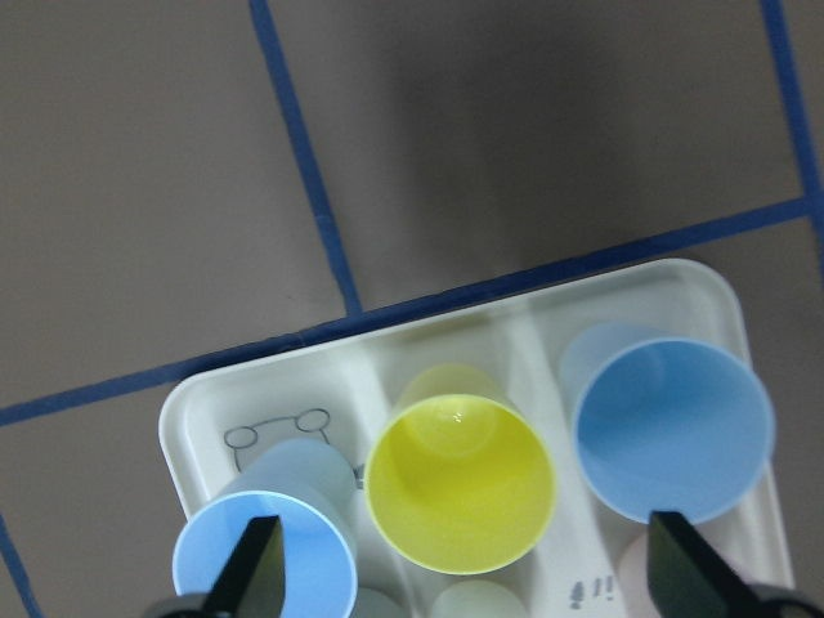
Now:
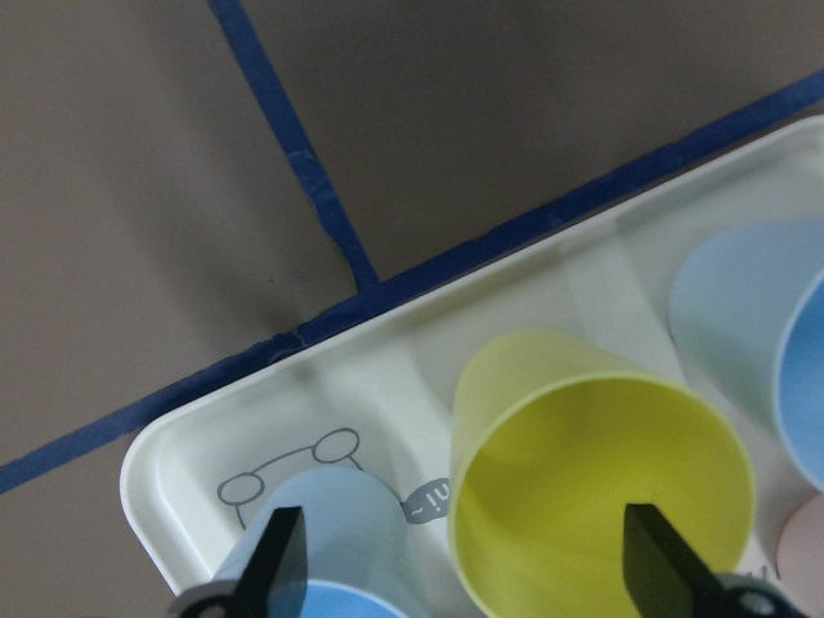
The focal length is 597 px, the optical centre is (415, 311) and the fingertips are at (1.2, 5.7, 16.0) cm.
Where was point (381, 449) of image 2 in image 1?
[343, 429]
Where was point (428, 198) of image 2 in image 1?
[403, 263]
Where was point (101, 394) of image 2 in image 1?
[158, 352]
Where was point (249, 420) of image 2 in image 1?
[255, 390]
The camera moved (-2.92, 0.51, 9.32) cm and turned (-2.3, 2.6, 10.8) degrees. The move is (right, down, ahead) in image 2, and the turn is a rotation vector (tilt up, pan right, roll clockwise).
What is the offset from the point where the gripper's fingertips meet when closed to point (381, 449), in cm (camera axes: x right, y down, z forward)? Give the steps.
Match in image 1: (343, 429)
Lens distortion: small
With the camera's turn undone = (343, 429) rotated by (2.3, -2.6, -10.8) degrees = (337, 419)
Shift in x = 337 − 381 = -44 px
Pixels from centre = 337 − 415 = -78 px
Depth = (focal length × move right − pixels from centre × move ahead) / shift = (597 × (-2.92) − (-78) × 9.32) / (-44) = (-1743.24 − (-726.96)) / (-44) = -1016.28 / (-44) = 23.1 cm
Right of the camera = (x − centre x) × depth / focal length = (381 − 415) × 23.1 / 597 = -1.3 cm
Down from the camera = (y − centre y) × depth / focal length = (449 − 311) × 23.1 / 597 = 5.3 cm
Offset = (right, down, depth) − fingertips = (-1.3, 5.3, 23.1) − (1.2, 5.7, 16.0) = (-2.5, -0.4, 7.1) cm
Is that point where the fingertips would close? no
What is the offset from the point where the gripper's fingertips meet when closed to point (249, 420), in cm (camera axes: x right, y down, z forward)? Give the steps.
Match in image 1: (255, 390)
Lens distortion: small
With the camera's turn undone = (255, 390) rotated by (2.3, -2.6, -10.8) degrees = (242, 398)
Shift in y = 398 − 420 = -22 px
Pixels from centre = 398 − 311 = 87 px
Depth = (focal length × move down − pixels from centre × move ahead) / shift = (597 × 0.51 − 87 × 9.32) / (-22) = (304.47 − 810.84) / (-22) = -506.37 / (-22) = 23.0 cm
Right of the camera = (x − centre x) × depth / focal length = (249 − 415) × 23.0 / 597 = -6.4 cm
Down from the camera = (y − centre y) × depth / focal length = (420 − 311) × 23.0 / 597 = 4.2 cm
Offset = (right, down, depth) − fingertips = (-6.4, 4.2, 23.0) − (1.2, 5.7, 16.0) = (-7.6, -1.5, 7.0) cm
Is that point where the fingertips would close? no
